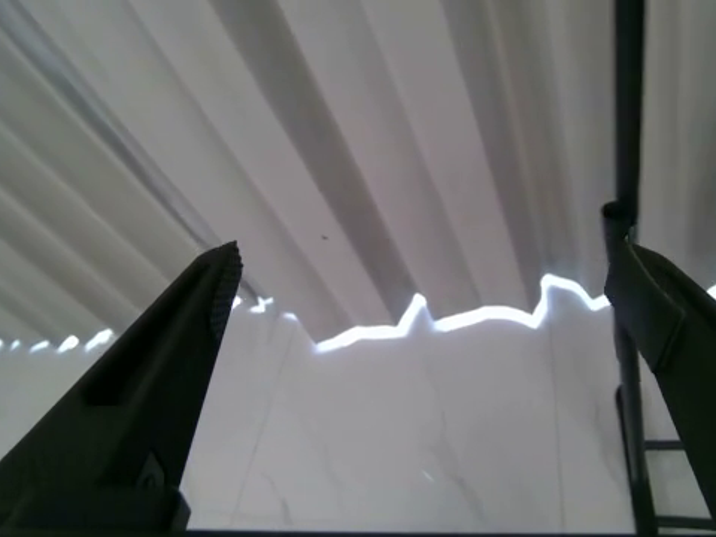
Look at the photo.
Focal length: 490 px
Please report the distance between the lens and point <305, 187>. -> about 107.8 cm
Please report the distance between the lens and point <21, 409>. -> about 179.8 cm
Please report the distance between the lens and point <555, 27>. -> about 76.3 cm
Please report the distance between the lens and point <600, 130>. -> about 88.0 cm
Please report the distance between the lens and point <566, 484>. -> about 95.7 cm
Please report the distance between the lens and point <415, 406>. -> about 119.8 cm
